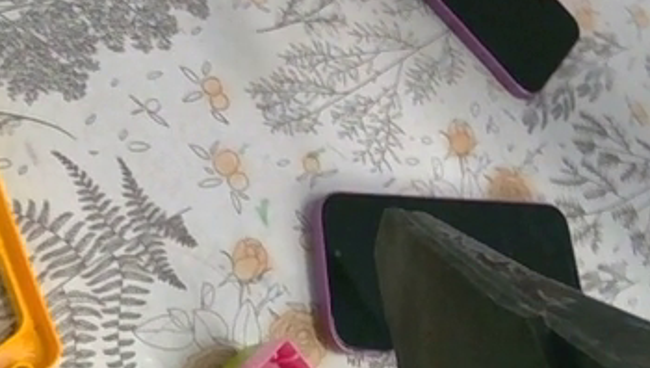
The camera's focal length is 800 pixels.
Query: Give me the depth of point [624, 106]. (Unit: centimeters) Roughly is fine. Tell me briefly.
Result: Around 50 cm.
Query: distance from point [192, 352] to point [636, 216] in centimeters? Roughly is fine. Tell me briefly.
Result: It comes to 27 cm.
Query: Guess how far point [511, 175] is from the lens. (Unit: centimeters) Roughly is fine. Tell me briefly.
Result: 44 cm, roughly.
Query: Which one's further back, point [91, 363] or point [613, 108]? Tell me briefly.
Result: It would be point [613, 108].
